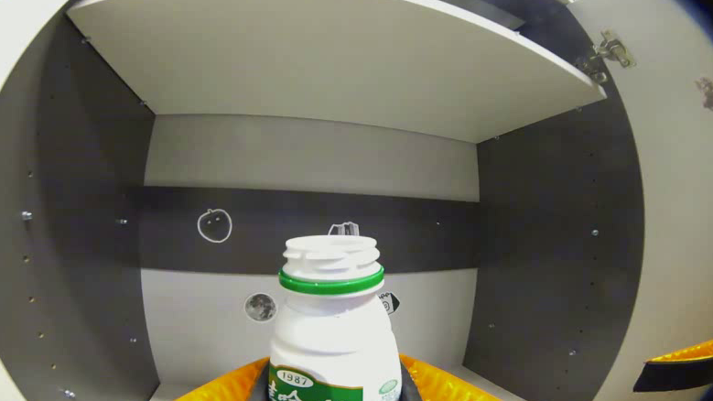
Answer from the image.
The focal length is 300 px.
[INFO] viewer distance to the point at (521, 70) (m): 0.22
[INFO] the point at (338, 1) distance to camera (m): 0.15
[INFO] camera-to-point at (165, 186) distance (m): 0.31
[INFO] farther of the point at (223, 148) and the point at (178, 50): point at (223, 148)
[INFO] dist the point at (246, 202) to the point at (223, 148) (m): 0.09
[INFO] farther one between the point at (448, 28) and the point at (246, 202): point at (246, 202)
